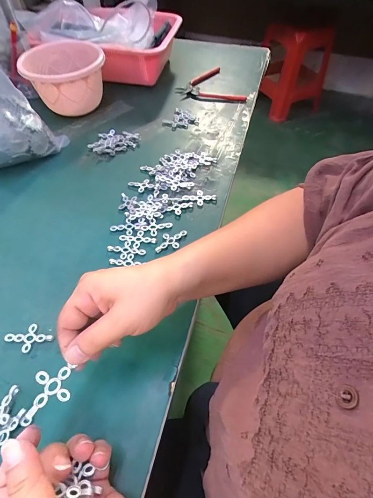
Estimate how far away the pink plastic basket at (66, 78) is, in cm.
53.4
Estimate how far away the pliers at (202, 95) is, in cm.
60.6
